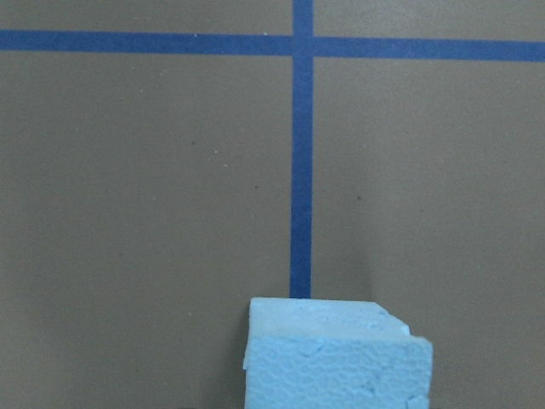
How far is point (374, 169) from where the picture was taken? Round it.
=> It's roughly 7 inches from the lens.
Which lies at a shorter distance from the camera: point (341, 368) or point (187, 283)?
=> Point (341, 368) is nearer the lens.
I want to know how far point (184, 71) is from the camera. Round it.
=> Depth: 7 inches.
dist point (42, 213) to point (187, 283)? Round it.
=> About 3 inches apart.
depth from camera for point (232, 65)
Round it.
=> It's about 7 inches away.
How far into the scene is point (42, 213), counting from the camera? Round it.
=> It's 7 inches away.
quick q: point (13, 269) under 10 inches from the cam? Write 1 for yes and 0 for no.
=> 1
